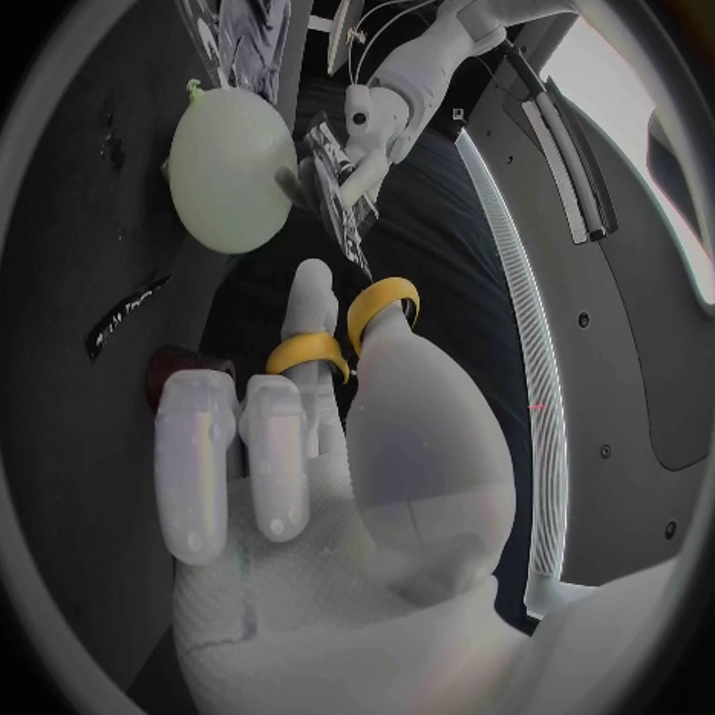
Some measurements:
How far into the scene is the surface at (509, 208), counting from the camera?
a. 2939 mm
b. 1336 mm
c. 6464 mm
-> b
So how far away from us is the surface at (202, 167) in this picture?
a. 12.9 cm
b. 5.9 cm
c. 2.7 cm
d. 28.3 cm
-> a
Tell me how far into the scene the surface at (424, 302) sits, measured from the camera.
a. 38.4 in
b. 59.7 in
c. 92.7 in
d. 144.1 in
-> a
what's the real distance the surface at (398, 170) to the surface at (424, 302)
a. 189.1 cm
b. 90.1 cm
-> b
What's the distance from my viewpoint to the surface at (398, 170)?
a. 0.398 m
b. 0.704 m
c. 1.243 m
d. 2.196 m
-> c
